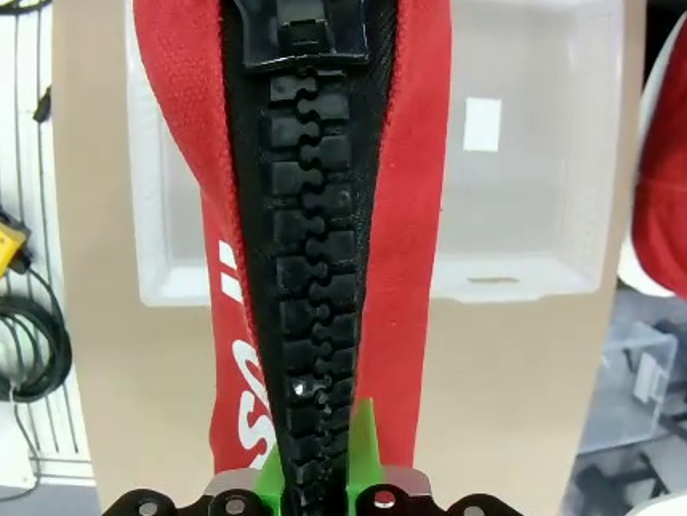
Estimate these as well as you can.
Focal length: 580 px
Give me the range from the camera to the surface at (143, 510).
Roughly 10.0 centimetres.
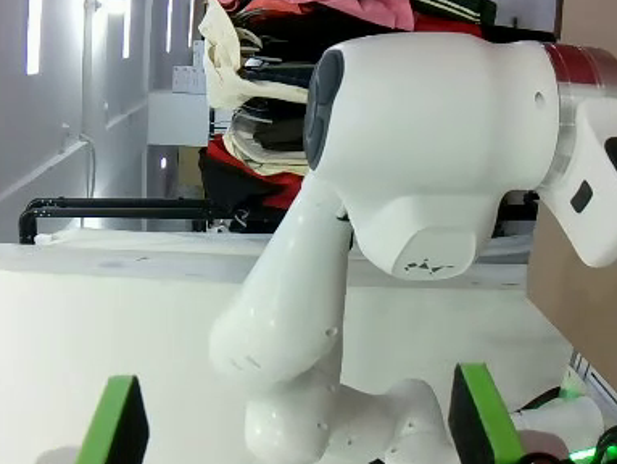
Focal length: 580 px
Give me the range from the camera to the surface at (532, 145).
Roughly 29.4 centimetres.
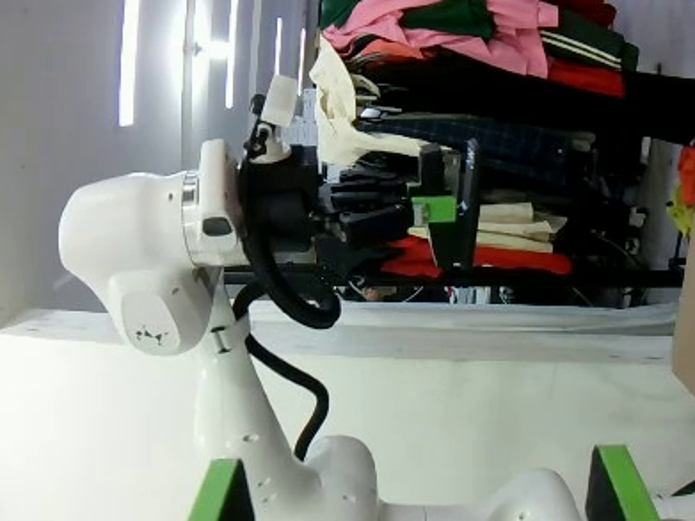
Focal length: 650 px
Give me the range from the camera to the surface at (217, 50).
Roughly 414.0 centimetres.
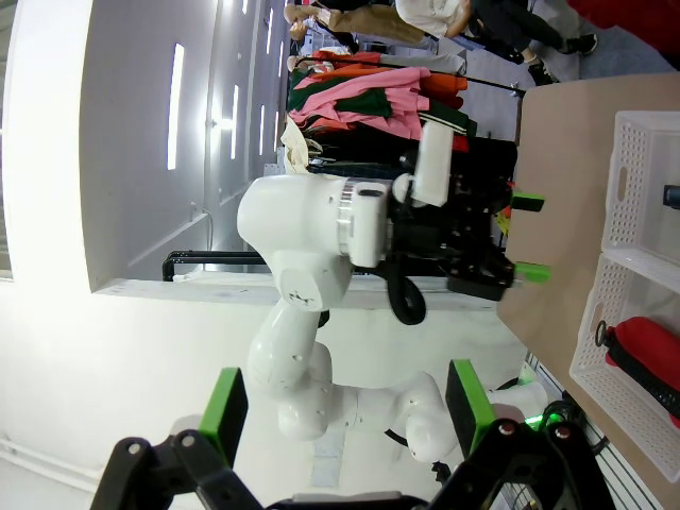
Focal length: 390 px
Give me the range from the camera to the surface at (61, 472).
Roughly 183.2 centimetres.
